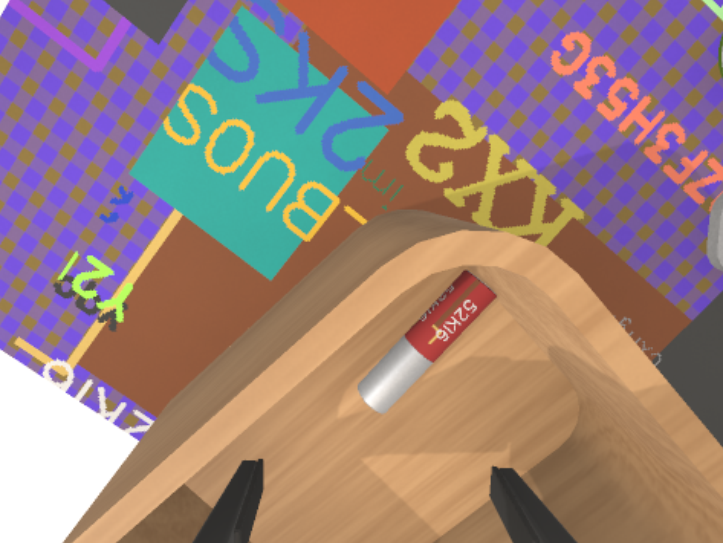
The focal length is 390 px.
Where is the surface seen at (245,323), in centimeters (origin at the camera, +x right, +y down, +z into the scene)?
(-3.4, 1.5, 11.2)

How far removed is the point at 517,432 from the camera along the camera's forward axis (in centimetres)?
12.2

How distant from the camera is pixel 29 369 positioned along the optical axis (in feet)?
0.361

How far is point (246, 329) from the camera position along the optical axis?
0.369ft

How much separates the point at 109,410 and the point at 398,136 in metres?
0.117

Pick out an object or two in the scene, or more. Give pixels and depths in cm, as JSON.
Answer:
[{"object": "bin", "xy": [425, 464], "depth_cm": 12.3}, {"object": "battery", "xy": [425, 341], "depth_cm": 10.3}]

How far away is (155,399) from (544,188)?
128mm

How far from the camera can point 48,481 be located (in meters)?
0.118

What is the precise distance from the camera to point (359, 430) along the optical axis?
0.119m

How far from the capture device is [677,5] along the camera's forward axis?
0.339ft

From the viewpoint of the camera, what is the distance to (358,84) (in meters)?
0.101

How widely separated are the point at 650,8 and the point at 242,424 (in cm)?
13.4

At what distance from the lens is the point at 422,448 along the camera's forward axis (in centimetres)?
12.1

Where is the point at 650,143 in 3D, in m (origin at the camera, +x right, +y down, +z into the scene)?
(0.076, -0.034, 0.110)

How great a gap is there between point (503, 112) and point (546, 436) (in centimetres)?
9.5
